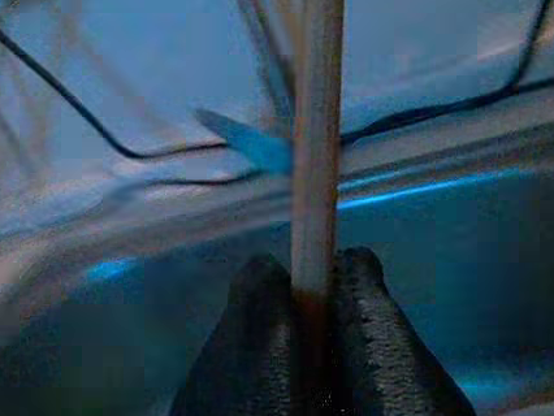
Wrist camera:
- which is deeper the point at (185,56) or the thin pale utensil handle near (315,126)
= point at (185,56)
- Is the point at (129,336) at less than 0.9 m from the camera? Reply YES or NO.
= YES
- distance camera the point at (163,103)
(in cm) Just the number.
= 43.2
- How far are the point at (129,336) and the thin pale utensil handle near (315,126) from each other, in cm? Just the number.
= 37.5
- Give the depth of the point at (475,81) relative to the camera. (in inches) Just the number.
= 15.1
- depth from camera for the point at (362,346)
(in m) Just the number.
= 0.070
